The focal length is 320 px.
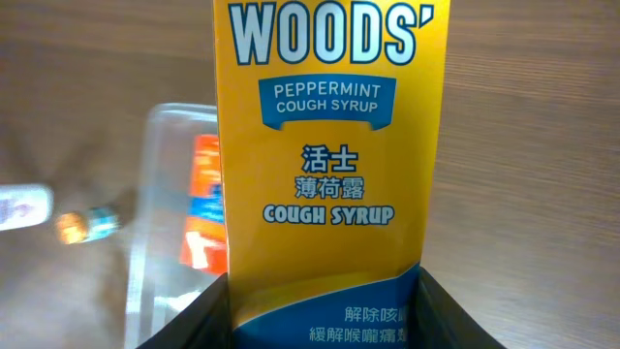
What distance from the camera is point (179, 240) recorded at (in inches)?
15.90

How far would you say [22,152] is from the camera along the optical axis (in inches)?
19.48

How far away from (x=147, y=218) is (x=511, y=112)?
44.0 centimetres

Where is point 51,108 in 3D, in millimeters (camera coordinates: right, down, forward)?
(-389, -99, 474)

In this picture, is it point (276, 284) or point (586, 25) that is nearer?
point (276, 284)

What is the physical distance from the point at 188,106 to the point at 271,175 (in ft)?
1.180

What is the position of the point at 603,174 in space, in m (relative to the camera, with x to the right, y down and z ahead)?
(0.256, 0.001, 0.270)

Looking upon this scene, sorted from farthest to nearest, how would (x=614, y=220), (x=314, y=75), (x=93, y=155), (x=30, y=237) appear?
1. (x=30, y=237)
2. (x=93, y=155)
3. (x=614, y=220)
4. (x=314, y=75)

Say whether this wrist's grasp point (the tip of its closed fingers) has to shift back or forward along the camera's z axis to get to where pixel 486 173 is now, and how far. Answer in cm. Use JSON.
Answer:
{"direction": "forward", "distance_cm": 20.3}

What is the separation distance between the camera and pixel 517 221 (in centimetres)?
29.0

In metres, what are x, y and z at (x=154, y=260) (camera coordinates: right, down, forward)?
(-0.203, 0.116, 0.417)

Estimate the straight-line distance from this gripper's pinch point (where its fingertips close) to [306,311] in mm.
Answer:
13

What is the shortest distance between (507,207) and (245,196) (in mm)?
296

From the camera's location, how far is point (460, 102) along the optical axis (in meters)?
0.304

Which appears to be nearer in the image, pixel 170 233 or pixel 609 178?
pixel 609 178

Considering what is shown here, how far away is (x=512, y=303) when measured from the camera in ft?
0.957

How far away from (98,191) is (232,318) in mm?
457

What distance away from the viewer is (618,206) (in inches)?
10.42

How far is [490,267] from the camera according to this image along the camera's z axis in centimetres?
29.7

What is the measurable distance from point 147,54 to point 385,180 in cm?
44.1

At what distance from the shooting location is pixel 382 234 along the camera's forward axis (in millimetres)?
79

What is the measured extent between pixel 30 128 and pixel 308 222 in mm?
603

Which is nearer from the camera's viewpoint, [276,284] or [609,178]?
[276,284]

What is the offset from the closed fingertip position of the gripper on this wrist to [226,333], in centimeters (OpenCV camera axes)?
(-2.2, 0.9, -0.9)

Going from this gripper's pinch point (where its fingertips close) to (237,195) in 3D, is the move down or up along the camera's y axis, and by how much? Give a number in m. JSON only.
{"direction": "up", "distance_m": 0.029}

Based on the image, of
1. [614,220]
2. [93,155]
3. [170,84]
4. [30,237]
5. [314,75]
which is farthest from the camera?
[30,237]

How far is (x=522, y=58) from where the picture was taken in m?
0.288
